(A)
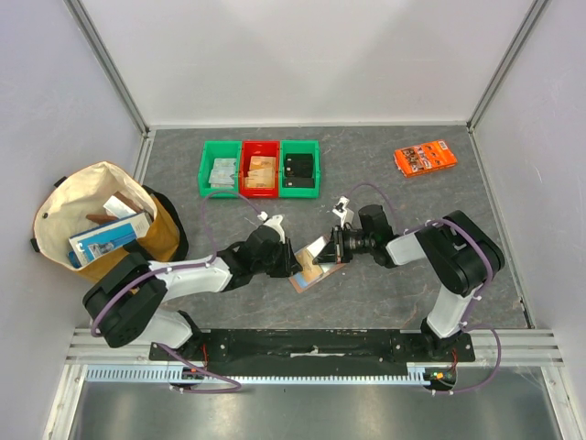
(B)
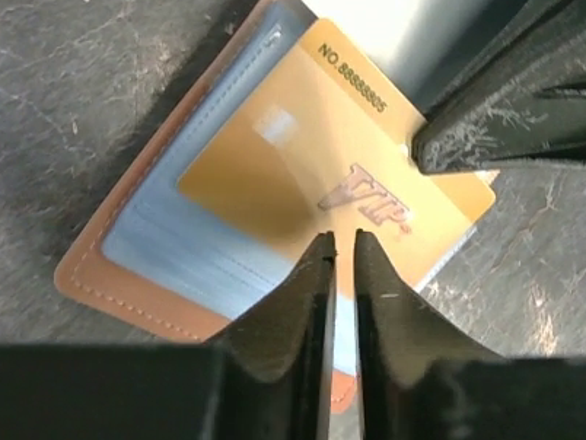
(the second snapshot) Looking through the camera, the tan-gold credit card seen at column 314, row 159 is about 14.8 cm away.
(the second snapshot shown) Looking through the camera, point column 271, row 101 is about 13.8 cm away.
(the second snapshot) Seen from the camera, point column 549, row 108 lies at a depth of 14.0 cm.
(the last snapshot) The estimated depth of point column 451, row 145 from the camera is 14.7 cm.
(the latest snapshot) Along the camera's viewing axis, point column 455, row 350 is 8.0 cm out.
